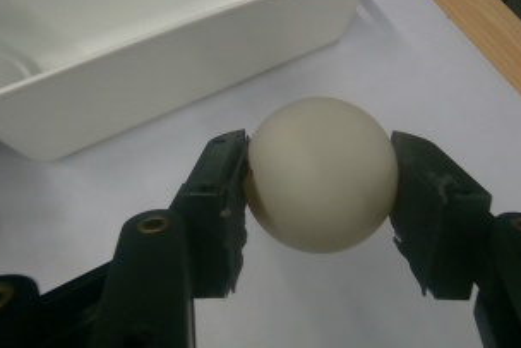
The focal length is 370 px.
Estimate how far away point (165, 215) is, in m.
0.073
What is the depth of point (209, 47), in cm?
23.0
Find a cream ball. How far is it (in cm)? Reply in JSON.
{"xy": [321, 174], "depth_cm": 8.7}
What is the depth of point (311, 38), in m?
0.290
